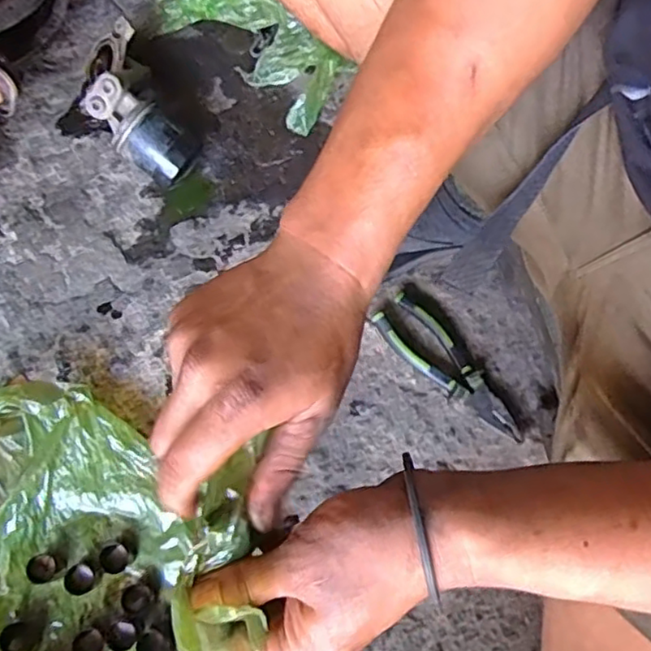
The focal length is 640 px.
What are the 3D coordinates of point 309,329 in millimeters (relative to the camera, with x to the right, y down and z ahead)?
(-7, 2, 290)

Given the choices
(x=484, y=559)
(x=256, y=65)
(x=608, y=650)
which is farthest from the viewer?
(x=256, y=65)

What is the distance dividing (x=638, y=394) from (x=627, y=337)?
0.033 m

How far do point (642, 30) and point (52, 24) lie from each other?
2.242 ft

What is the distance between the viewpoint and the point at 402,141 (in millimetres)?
295

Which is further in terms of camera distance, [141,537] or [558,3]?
[141,537]

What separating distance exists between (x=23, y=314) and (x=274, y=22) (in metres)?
0.434

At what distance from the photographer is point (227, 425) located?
0.271 meters

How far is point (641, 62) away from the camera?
322 millimetres

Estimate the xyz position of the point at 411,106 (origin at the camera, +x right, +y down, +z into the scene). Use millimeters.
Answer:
(40, -101, 295)

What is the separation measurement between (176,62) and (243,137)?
0.422 feet

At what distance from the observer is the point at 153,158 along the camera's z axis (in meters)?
0.671

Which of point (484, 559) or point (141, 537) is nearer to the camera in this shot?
point (484, 559)

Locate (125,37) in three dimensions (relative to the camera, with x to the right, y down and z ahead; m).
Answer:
(-0.216, -0.311, 0.690)

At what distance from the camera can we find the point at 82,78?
29.61 inches

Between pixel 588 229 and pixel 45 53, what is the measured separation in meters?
0.673

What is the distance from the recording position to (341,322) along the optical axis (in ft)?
0.986

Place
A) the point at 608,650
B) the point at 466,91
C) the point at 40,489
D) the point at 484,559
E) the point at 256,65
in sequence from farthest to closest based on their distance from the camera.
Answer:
the point at 256,65, the point at 40,489, the point at 608,650, the point at 466,91, the point at 484,559

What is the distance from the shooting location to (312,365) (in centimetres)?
28.7

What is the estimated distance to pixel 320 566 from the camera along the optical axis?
0.887 feet

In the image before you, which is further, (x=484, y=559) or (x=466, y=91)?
(x=466, y=91)

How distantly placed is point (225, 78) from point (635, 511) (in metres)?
0.662

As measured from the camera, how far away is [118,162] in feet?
2.385
